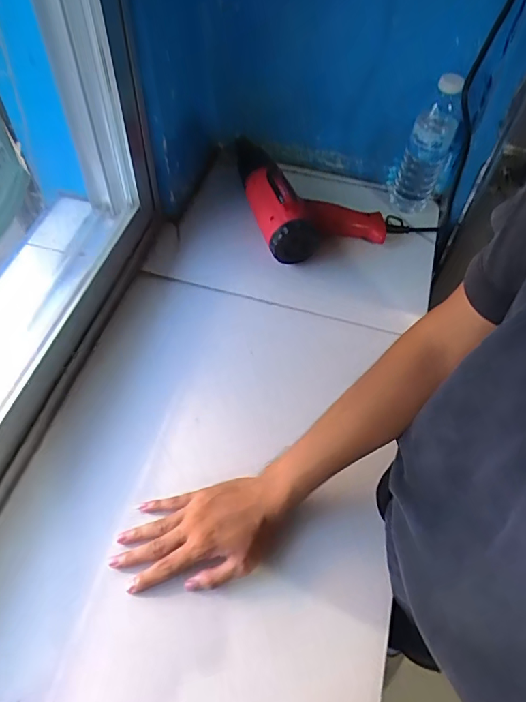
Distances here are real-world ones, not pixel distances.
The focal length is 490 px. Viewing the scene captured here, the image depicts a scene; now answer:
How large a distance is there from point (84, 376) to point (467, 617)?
1.678ft

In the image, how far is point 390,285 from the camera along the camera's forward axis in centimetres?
70.1

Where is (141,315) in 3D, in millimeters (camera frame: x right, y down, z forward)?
(-168, -49, 678)

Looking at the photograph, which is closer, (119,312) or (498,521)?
(498,521)

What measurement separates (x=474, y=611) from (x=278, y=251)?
495 mm

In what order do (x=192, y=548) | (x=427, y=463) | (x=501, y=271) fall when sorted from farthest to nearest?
(x=192, y=548) → (x=427, y=463) → (x=501, y=271)

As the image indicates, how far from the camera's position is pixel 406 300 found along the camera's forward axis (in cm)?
68.6

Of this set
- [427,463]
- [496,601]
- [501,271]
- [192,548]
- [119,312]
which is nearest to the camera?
[496,601]

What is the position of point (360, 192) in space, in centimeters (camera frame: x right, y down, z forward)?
(15.8, -25.5, 79.3)

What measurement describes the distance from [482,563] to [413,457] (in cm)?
12.6

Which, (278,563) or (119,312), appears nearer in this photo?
(278,563)

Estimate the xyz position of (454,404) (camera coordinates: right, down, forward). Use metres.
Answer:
(0.141, 0.040, 0.363)

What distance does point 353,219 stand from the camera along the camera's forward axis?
2.320 feet

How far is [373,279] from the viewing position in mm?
706

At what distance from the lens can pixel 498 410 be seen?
0.313 m

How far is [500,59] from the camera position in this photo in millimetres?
619

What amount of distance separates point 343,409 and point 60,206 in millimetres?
591

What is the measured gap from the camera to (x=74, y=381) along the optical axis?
2.080 feet

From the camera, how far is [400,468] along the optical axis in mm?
449

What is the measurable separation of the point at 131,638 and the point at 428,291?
557mm

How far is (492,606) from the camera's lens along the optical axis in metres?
0.282

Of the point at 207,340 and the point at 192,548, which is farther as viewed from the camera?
the point at 207,340

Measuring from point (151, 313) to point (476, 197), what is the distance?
517mm
